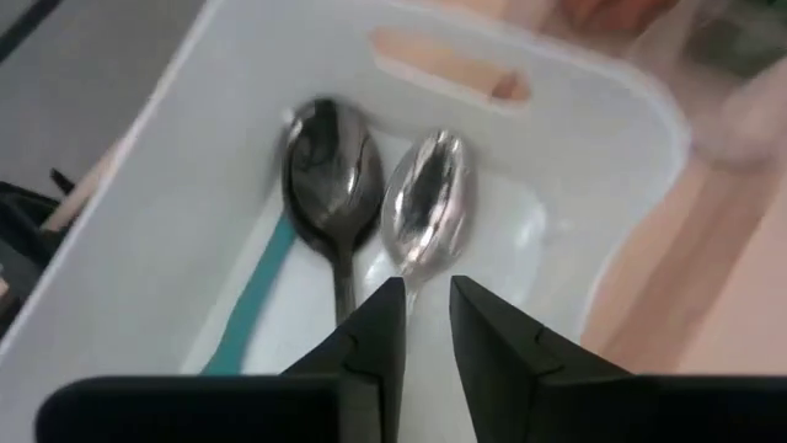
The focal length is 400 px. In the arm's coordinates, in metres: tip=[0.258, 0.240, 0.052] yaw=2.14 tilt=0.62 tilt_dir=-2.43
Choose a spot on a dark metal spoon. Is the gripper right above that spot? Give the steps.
Dark metal spoon: pixel (332, 177)
Where the gripper would land: (436, 308)
Gap right in the picture ≈ -0.042 m
Gap up in the picture ≈ 0.053 m
Picture right, in the arm's axes = (cos(yaw), sin(yaw)) = (cos(2.14), sin(2.14)) = (-0.539, 0.842)
Picture up, in the arm's axes = (-sin(yaw), cos(yaw)) = (-0.842, -0.539)
Move = gap right · picture right + gap up · picture up = -0.042 · (-0.539, 0.842) + 0.053 · (-0.842, -0.539) = (-0.022, -0.064) m
Goal = tip + move = (0.258, 0.240) + (-0.022, -0.064) = (0.236, 0.176) m
Length of the move = √((-0.022)² + (-0.064)²) = 0.068 m
Lined up (within 0.02 m)? 0.068 ≥ 0.02, so no
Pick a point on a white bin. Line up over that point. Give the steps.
White bin: pixel (583, 149)
Where the gripper would land: (436, 308)
Gap right in the picture ≈ 0.052 m
Gap up in the picture ≈ 0.049 m
Picture right, in the arm's axes = (cos(yaw), sin(yaw)) = (cos(2.14), sin(2.14)) = (-0.539, 0.842)
Picture up, in the arm's axes = (-sin(yaw), cos(yaw)) = (-0.842, -0.539)
Move = gap right · picture right + gap up · picture up = 0.052 · (-0.539, 0.842) + 0.049 · (-0.842, -0.539) = (-0.069, 0.017) m
Goal = tip + move = (0.258, 0.240) + (-0.069, 0.017) = (0.189, 0.257) m
Length of the move = √((-0.069)² + 0.017²) = 0.071 m
Lined up to begin with (within 0.02 m)? 0.071 ≥ 0.02, so no
